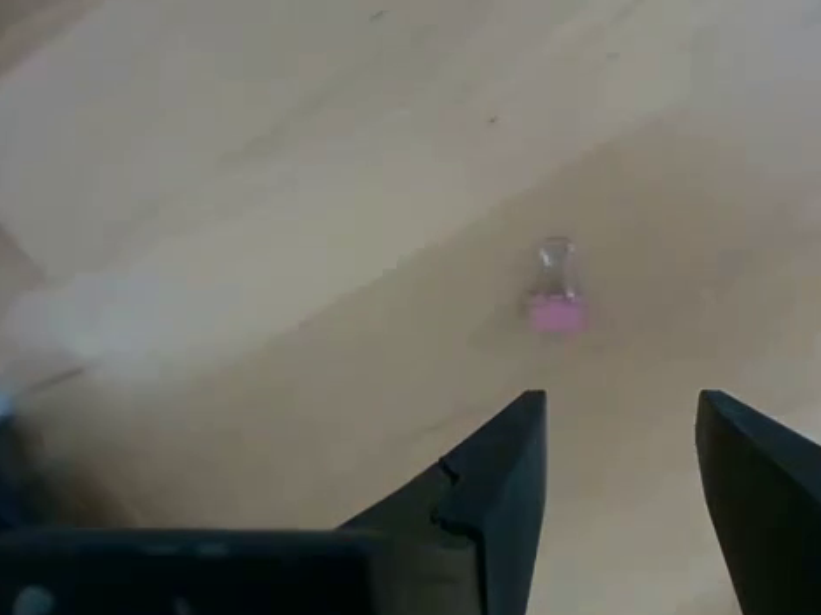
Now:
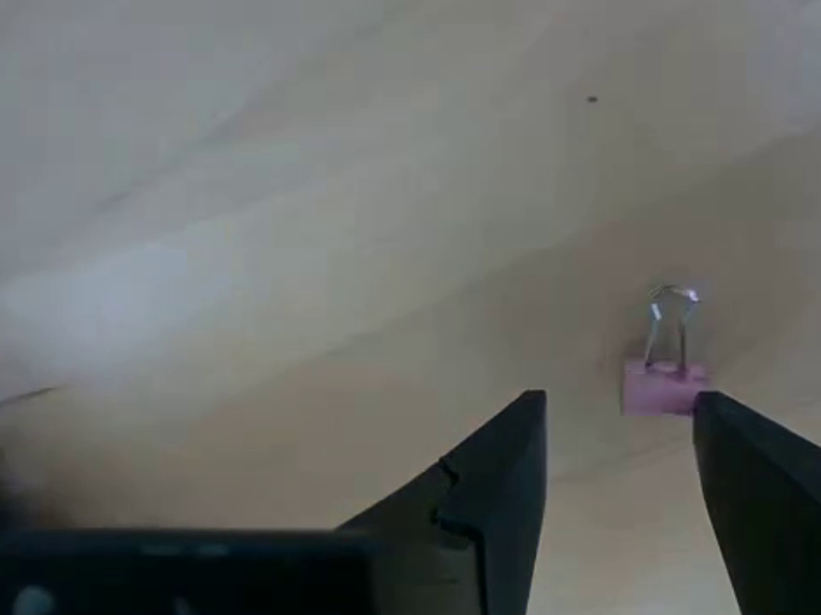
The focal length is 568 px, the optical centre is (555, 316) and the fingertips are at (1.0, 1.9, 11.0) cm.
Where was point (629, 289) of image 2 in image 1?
[528, 246]
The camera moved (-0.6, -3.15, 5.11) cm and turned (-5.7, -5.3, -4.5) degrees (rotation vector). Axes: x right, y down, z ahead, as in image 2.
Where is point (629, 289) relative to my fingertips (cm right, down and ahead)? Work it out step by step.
Match in image 1: (528, 246)
Lens distortion: small
Corrected for the turn = (528, 246) rotated by (5.7, 5.3, 4.5) degrees = (588, 188)
Shift in y = 188 − 289 = -101 px
Pixels from centre = 188 − 316 = -128 px
Depth = (focal length × move down − pixels from centre × move ahead) ÷ shift = (568 × (-3.15) − (-128) × 5.11) ÷ (-101) = (-1789.2 − (-654.08)) ÷ (-101) = -1135.12 ÷ (-101) = 11.2 cm
Right of the camera = (x − centre x) × depth ÷ focal length = (629 − 555) × 11.2 ÷ 568 = 1.5 cm
Down from the camera = (y − centre y) × depth ÷ focal length = (289 − 316) × 11.2 ÷ 568 = -0.5 cm
Offset = (right, down, depth) − fingertips = (1.5, -0.5, 11.2) − (1.0, 1.9, 11.0) = (0.5, -2.4, 0.2) cm
Is that point where the fingertips would close? no
